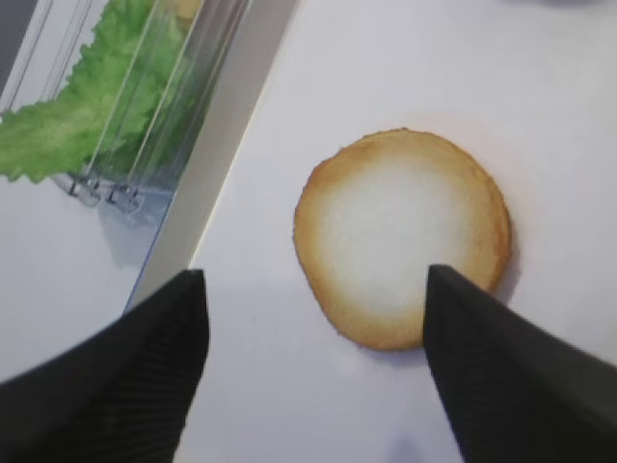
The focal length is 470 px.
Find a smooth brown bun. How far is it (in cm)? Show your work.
Location: (401, 203)
Endpoints: (315, 295), (482, 170)
Apparent size = √((482 - 315)² + (295 - 170)²) = 209 px
Actual size ≈ 8.4 cm
Distance = focal length · actual size / apparent size = 470 · 8.4 / 209 = 18.9 cm
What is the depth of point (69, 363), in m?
0.075
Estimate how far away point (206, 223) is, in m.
0.267
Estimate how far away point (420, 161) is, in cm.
18.9
